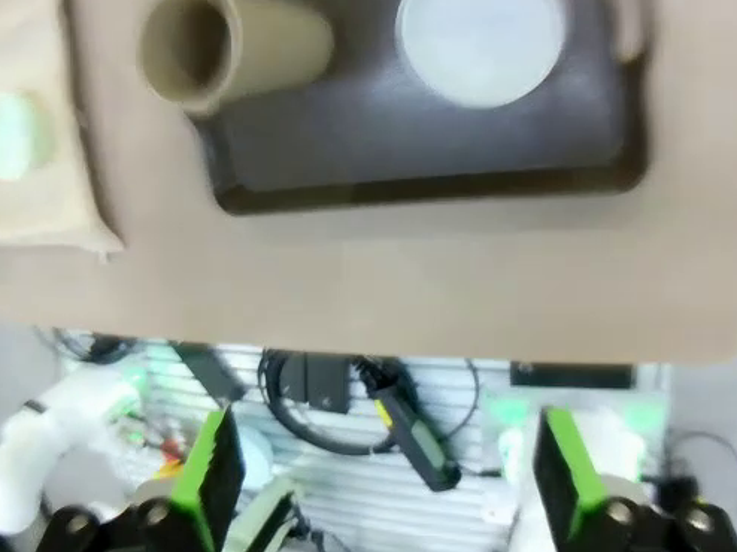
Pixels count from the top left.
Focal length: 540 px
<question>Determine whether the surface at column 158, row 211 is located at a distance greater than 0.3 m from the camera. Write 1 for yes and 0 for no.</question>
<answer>1</answer>
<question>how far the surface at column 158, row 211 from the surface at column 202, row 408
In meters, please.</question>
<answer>About 0.432 m</answer>
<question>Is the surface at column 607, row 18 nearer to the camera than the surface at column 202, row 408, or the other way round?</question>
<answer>The surface at column 607, row 18</answer>
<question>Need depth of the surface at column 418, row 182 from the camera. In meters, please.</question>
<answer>About 0.452 m</answer>
